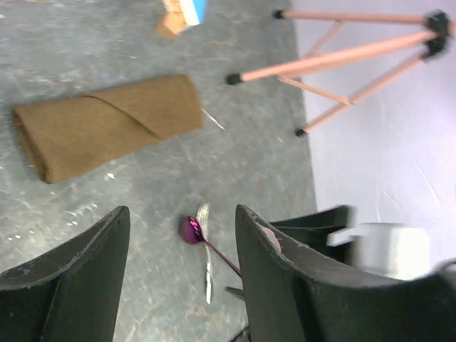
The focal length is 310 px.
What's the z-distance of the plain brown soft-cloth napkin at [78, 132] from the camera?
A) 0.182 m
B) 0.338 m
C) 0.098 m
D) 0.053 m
B) 0.338 m
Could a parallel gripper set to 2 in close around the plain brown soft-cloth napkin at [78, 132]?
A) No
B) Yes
A) No
